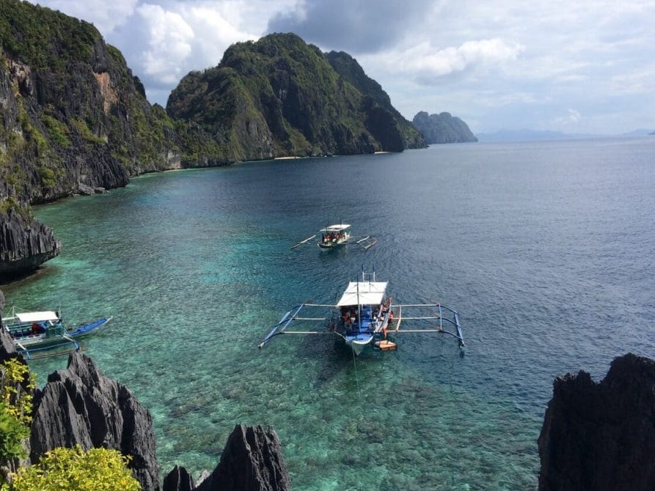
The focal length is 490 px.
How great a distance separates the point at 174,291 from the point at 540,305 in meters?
40.6

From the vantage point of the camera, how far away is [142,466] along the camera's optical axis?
22976 millimetres

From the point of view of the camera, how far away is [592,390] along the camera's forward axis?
17.7 m

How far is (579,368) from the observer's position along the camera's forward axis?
3888 centimetres

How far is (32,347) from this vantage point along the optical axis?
140ft

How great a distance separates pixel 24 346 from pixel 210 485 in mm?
31007

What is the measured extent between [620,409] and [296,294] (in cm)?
4268

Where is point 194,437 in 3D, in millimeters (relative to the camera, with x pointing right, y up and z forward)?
(-8234, -11939, 30775)

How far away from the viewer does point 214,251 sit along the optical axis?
253 ft

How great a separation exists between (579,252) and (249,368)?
5340cm

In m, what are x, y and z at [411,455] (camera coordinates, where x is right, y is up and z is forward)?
(4.89, -12.29, 29.04)

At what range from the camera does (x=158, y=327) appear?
155 ft

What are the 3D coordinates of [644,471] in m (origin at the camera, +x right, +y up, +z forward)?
(10.06, -7.18, 15.77)

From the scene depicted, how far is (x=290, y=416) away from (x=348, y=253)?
44099mm

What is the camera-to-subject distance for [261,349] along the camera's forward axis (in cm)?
4301

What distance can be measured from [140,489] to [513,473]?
63.5 feet

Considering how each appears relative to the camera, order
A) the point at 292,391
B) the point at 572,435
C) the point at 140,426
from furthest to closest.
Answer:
the point at 292,391
the point at 140,426
the point at 572,435

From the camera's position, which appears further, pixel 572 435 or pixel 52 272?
pixel 52 272

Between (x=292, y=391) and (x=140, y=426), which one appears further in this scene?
(x=292, y=391)

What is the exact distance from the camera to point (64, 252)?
73709 mm

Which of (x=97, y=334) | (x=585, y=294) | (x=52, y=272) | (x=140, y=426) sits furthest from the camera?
(x=52, y=272)

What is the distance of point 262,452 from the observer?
19.4 m

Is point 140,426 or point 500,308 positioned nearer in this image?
point 140,426
